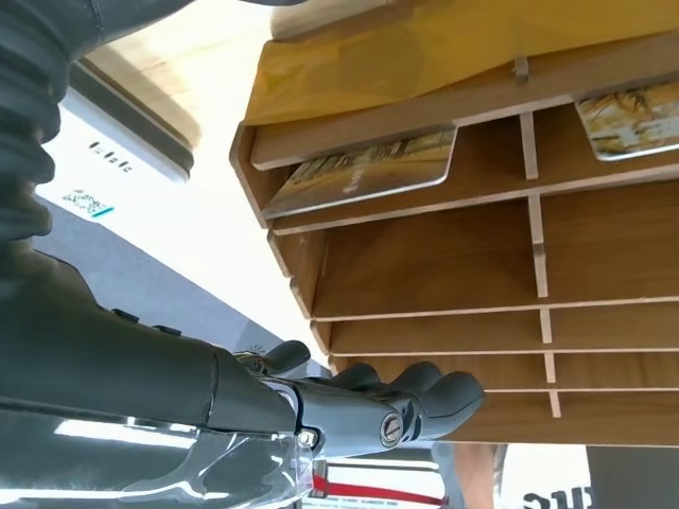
Estimate the distance from the camera to the rack at pixel (x=655, y=244). Use mm.
around 168 mm
From the camera, how far is the point at (x=533, y=364)? Use mm.
around 203 mm
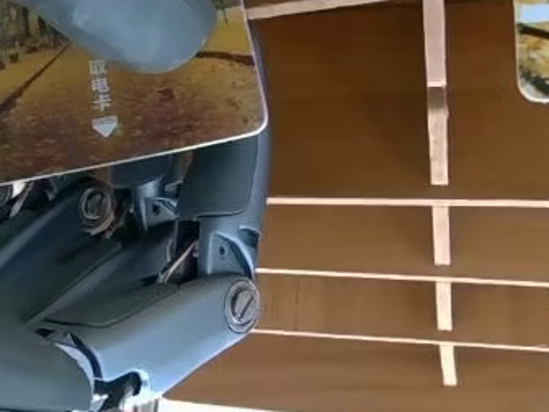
Estimate the distance from the camera to the point at (x=340, y=257). Use mm.
around 193 mm
From the camera, how far is the point at (x=507, y=378)? Use mm.
around 222 mm
